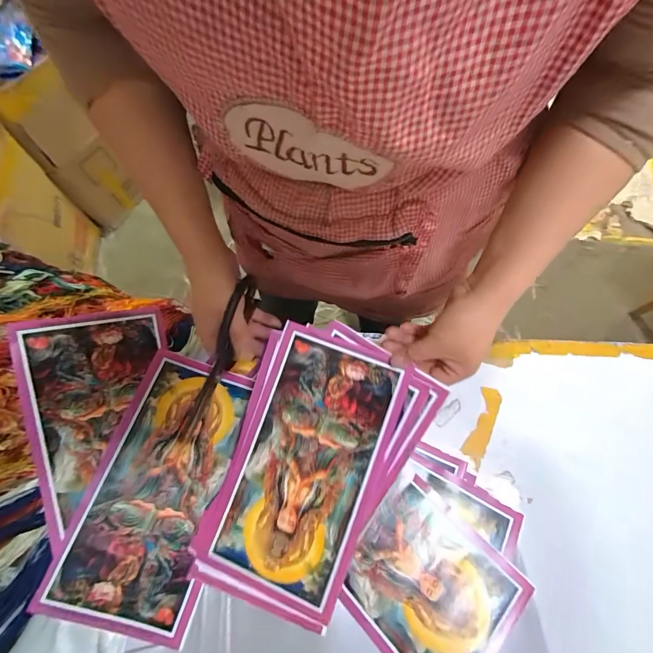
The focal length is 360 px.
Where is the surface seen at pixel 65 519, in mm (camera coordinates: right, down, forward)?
(-261, 193, 357)

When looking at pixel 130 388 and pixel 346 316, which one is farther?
pixel 346 316

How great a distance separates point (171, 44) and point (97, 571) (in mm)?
452

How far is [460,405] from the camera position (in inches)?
17.44

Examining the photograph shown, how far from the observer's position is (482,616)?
1.144 feet

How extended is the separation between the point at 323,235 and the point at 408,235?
76 mm

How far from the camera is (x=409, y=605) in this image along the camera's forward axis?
35.8 cm

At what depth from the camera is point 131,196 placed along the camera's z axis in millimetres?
1403

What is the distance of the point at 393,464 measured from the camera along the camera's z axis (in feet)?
1.189

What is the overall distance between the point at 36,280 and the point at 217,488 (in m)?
0.317

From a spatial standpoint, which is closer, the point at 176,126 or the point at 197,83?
the point at 197,83

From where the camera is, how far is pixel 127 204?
4.649 feet

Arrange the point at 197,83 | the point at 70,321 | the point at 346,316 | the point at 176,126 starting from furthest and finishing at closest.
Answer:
the point at 346,316, the point at 70,321, the point at 176,126, the point at 197,83

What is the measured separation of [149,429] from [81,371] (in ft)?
0.312

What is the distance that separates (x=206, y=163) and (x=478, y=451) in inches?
16.83

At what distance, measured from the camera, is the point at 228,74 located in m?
0.190

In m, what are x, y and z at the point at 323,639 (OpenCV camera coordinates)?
(-0.003, 0.308, 0.352)

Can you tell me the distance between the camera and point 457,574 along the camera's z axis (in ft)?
1.207

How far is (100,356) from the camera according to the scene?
0.393m

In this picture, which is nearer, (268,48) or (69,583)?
(268,48)

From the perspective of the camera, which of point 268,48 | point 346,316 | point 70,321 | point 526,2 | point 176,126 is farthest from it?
point 346,316

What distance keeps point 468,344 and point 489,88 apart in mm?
210

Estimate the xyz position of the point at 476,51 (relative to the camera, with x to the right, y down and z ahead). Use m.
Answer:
(0.066, -0.121, 0.157)
